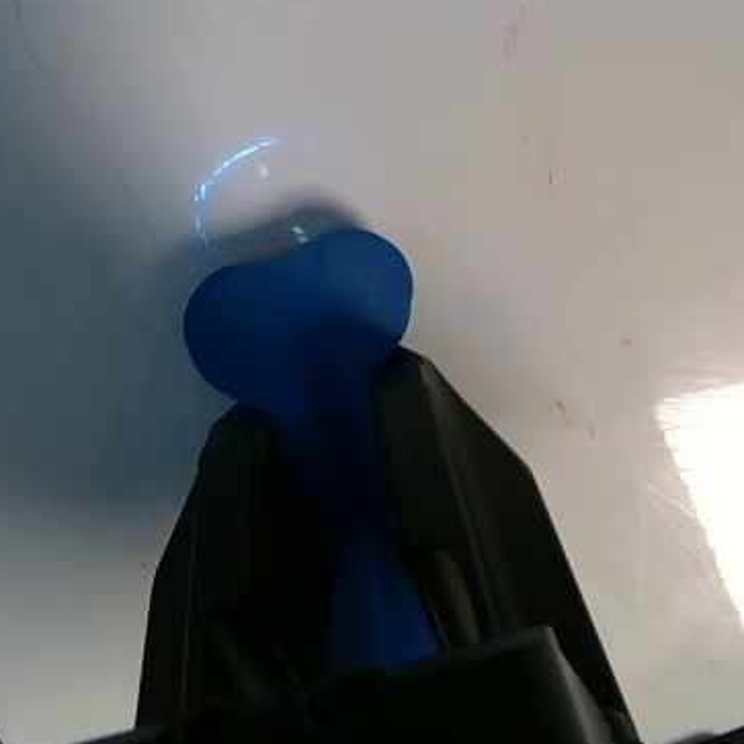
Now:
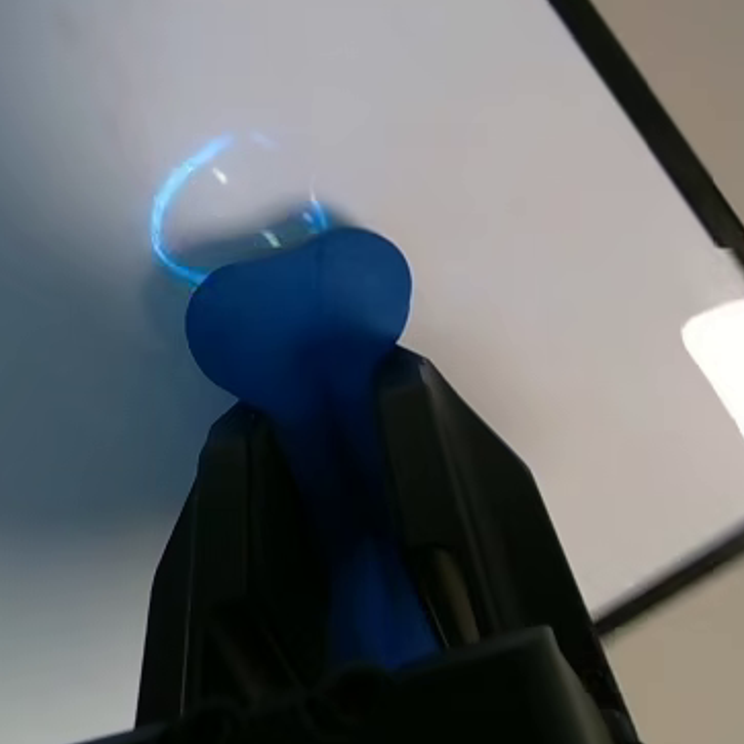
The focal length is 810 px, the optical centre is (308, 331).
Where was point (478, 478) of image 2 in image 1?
on the gripper
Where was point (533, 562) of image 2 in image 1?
on the gripper
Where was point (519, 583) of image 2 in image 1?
on the gripper
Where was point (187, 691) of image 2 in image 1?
on the gripper
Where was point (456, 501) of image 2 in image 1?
on the gripper
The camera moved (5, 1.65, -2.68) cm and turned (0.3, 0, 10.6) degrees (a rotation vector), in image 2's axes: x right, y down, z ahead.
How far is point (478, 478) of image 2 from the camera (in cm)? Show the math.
Same point in image 1: it moves with the camera, so can't triangulate
Depth by eye ~ 10.0 cm
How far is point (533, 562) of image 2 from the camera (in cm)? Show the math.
Same point in image 1: it moves with the camera, so can't triangulate
Depth by eye ~ 8.8 cm
